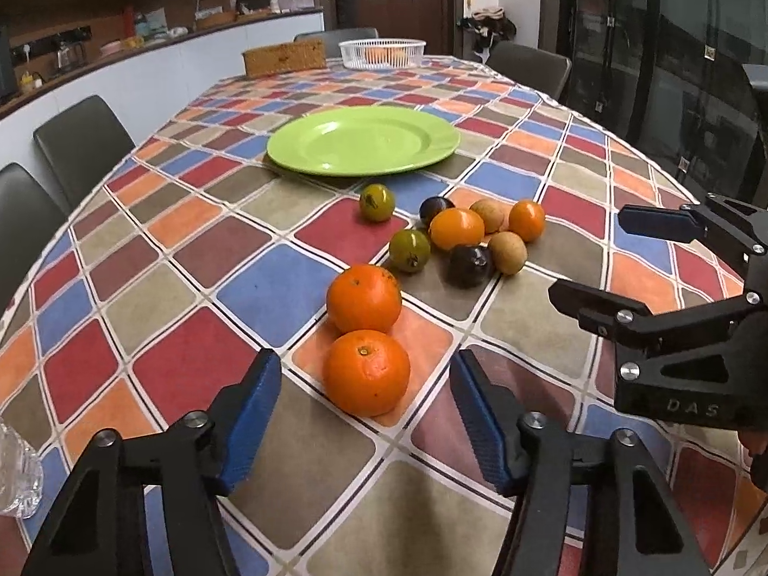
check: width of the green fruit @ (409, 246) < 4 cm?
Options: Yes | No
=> Yes
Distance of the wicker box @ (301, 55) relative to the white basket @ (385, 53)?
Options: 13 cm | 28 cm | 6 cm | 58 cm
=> 28 cm
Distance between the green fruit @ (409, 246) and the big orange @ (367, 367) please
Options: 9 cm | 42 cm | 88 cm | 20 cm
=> 9 cm
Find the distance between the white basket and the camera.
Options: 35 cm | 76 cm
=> 76 cm
